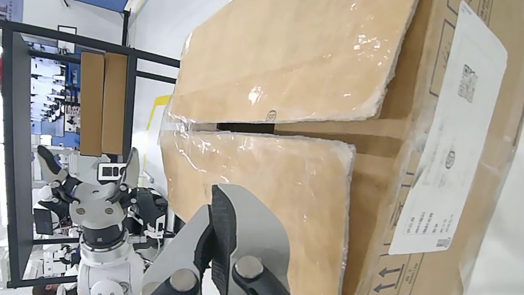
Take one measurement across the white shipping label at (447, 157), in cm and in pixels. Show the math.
True span ≈ 13.0 cm
Edges: (420, 252), (486, 26)
Span in the image = √((486 − 420)² + (252 − 26)²) = 235 px
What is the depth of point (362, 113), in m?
0.119
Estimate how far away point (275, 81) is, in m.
0.185
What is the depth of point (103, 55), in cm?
77.2
